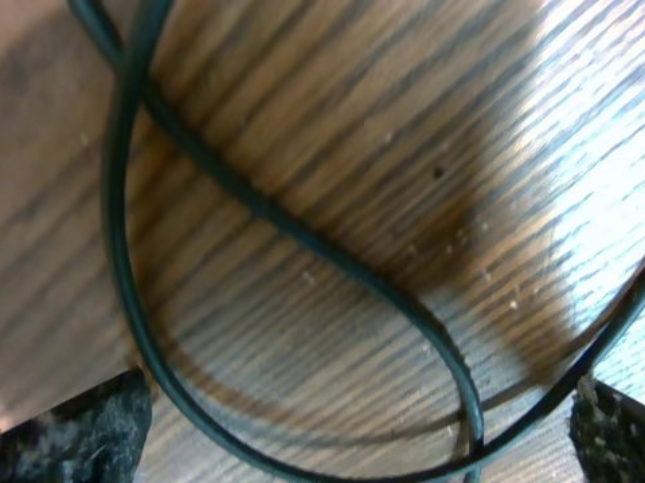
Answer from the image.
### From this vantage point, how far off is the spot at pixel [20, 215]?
Looks like 8.0 cm.

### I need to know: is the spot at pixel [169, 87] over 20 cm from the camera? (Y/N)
N

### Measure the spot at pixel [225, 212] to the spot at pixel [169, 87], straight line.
I get 2.1 cm.

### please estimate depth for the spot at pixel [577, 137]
That's 6.8 cm.

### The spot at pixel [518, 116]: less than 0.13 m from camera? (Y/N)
Y

